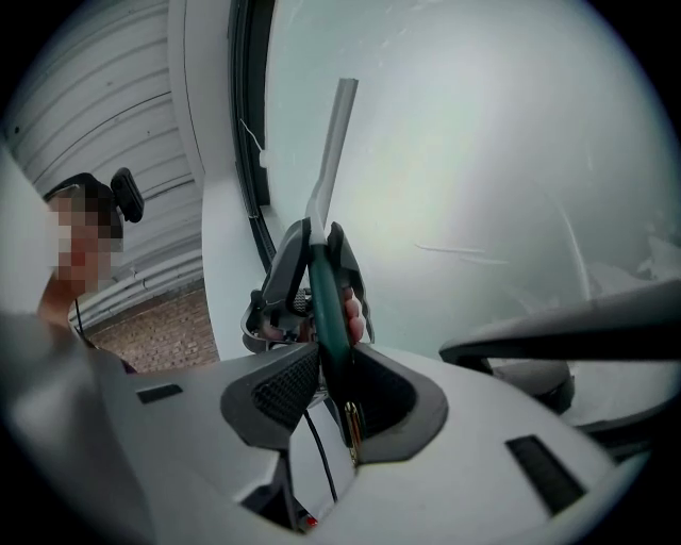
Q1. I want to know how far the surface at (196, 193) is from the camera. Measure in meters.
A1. 1.166 meters

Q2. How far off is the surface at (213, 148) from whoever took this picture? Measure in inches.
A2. 32.8 inches

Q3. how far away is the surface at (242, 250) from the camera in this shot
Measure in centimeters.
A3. 61.9 centimeters

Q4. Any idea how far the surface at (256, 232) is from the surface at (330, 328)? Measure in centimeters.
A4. 65.8 centimeters

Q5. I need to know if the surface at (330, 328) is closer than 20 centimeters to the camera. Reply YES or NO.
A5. YES

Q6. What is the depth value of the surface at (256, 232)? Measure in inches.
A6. 24.9 inches

